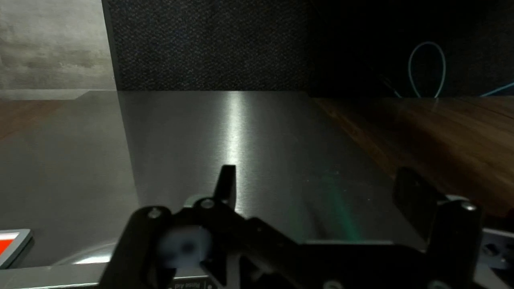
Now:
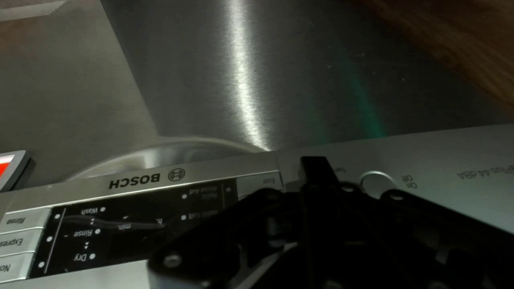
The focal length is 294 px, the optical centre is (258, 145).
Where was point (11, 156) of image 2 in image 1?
[16, 233]
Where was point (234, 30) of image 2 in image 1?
[231, 137]
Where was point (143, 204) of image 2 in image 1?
out of view
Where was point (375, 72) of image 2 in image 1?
[346, 190]
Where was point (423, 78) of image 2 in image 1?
[385, 201]
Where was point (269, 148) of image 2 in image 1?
hidden
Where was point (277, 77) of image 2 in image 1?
[263, 185]
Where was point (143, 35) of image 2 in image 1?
[151, 131]
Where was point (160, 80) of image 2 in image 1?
[161, 175]
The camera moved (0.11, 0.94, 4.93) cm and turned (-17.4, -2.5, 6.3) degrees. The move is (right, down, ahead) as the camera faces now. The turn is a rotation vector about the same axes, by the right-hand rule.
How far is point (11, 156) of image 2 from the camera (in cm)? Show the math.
Same point in image 1: (16, 233)
Lens distortion: small
Without the rotation = (16, 233) rotated by (17.4, 2.5, -6.3) degrees = (54, 163)
Shift in x = 54 - 11 = 43 px
Pixels from centre = 54 - 258 = -204 px
Depth = (focal length * move right - pixels from centre * move ahead) / shift = (294 * 0.11 - (-204) * 4.93) / 43 = (32.34 - (-1005.72)) / 43 = 1038.06 / 43 = 24.1 cm
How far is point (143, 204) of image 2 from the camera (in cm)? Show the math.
Same point in image 1: out of view, so can't triangulate
Depth ~ 18.6 cm
